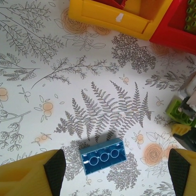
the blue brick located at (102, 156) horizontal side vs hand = left
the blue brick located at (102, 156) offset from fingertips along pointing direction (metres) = 0.101
